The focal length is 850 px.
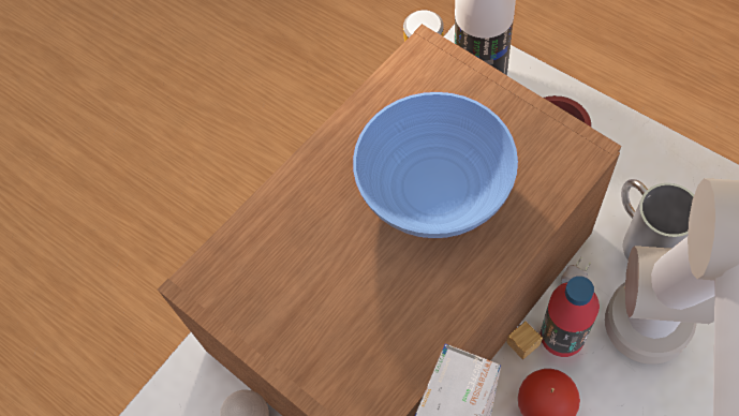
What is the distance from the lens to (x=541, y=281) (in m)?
1.00

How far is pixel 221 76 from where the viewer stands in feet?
7.39

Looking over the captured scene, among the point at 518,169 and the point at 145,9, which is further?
the point at 145,9

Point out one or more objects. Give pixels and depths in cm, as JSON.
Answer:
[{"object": "ball", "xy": [244, 414], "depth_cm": 97.6}, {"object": "block", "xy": [523, 340], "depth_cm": 101.7}, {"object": "mug", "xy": [660, 212], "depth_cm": 107.4}]

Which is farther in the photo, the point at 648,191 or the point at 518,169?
the point at 648,191

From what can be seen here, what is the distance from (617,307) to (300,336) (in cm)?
40.5

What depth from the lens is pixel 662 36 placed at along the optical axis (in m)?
2.21

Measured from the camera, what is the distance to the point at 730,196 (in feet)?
2.08

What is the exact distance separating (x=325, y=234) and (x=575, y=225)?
0.949ft

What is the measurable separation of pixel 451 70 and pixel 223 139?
1249 mm

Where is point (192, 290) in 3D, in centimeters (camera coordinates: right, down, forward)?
(-18.4, 8.5, 89.1)

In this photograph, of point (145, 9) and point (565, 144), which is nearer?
point (565, 144)

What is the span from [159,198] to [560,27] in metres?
1.12

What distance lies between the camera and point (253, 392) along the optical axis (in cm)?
100.1

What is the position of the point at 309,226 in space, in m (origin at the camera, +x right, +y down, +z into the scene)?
(-0.064, 0.020, 0.915)

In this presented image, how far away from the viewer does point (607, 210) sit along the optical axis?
3.680 feet

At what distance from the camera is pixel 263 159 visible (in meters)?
2.12

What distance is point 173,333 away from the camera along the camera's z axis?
1.93 m
